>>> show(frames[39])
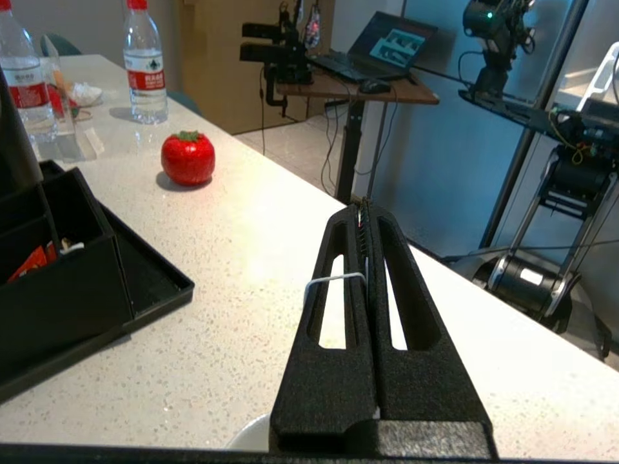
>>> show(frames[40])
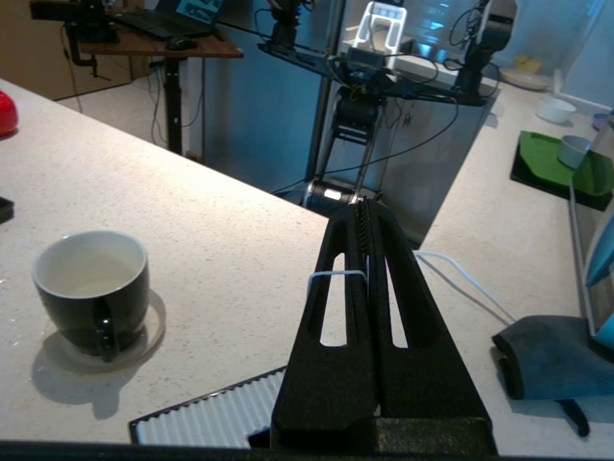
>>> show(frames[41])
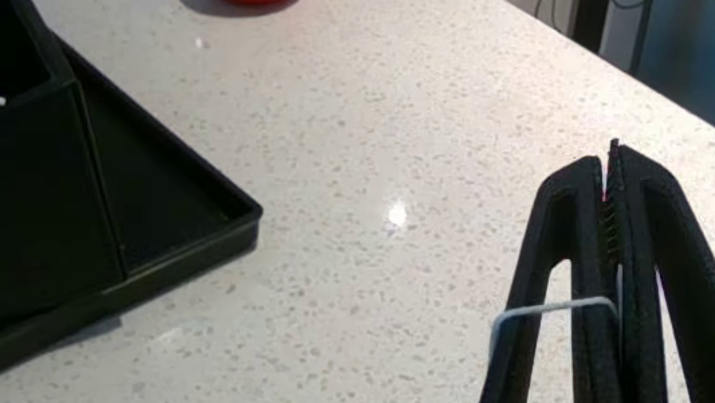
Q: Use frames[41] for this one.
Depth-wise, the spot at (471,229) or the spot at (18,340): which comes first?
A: the spot at (18,340)
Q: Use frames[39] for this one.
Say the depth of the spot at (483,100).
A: 1.195 m
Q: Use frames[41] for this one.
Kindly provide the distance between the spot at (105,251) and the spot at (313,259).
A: 0.089 m
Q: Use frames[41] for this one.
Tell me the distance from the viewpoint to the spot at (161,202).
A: 0.434 m
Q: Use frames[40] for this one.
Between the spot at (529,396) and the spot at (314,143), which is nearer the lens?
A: the spot at (529,396)
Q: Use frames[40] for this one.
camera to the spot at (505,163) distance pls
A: 0.935 m
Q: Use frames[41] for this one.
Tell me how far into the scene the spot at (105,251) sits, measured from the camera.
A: 0.360 m
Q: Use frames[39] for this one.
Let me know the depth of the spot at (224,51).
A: 2.679 m
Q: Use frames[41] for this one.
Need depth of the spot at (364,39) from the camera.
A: 0.570 m
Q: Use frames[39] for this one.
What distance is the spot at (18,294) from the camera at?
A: 0.314 m
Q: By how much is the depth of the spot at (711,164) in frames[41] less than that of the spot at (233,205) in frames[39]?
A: 0.130 m
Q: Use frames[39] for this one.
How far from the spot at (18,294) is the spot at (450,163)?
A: 1.538 m
